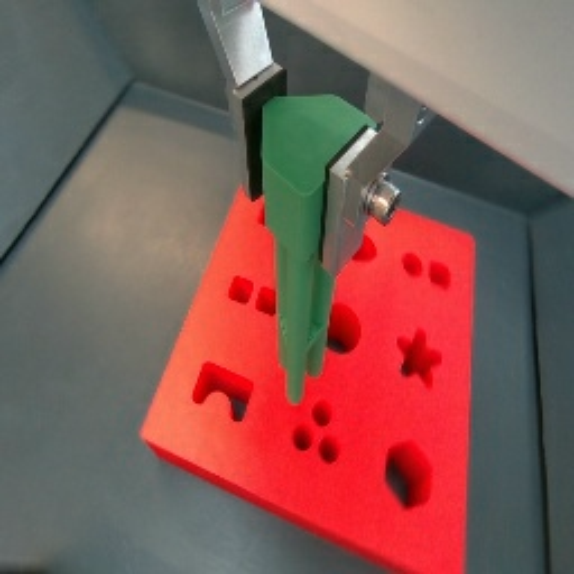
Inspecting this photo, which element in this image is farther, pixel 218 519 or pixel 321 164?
pixel 218 519

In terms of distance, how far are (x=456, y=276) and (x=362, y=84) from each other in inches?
7.84

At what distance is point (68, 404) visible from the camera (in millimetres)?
304

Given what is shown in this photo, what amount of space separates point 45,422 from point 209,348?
155 millimetres

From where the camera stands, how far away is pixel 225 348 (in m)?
0.28

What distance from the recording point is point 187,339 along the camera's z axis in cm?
27.9

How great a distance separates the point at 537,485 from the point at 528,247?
20.1 cm

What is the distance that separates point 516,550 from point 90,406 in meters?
0.36

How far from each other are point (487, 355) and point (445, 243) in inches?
3.71

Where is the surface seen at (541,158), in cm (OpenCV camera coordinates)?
(4.6, -1.7, 6.1)

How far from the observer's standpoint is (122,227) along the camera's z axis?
383mm

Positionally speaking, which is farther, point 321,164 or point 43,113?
point 43,113

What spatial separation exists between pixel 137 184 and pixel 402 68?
0.39m

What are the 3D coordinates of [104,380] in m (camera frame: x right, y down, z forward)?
(-0.159, 0.063, 0.314)

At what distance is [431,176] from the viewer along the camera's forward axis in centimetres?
42.5

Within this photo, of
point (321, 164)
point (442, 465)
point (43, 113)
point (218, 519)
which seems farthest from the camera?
point (43, 113)

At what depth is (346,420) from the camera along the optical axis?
0.850 ft

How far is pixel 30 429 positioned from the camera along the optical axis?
0.29 m

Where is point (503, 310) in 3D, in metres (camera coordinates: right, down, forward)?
(0.232, 0.019, 0.361)

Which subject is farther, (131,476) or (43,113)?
(43,113)

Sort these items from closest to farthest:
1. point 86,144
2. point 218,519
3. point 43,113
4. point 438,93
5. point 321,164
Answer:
point 438,93, point 321,164, point 218,519, point 43,113, point 86,144

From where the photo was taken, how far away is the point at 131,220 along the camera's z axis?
0.39 m

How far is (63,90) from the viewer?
1.359 ft
